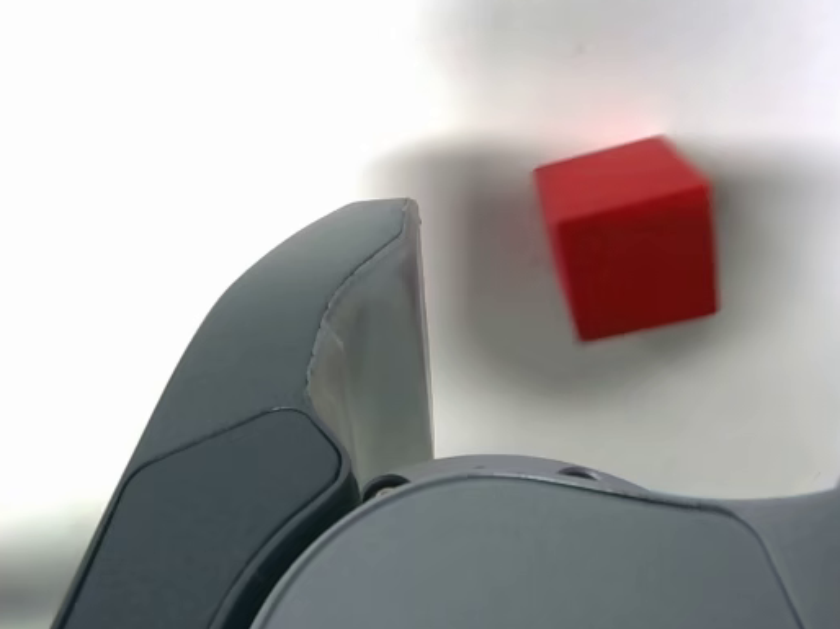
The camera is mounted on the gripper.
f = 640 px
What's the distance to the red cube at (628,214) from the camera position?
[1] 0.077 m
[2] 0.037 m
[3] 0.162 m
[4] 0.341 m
3
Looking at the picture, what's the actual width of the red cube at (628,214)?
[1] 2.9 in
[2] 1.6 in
2
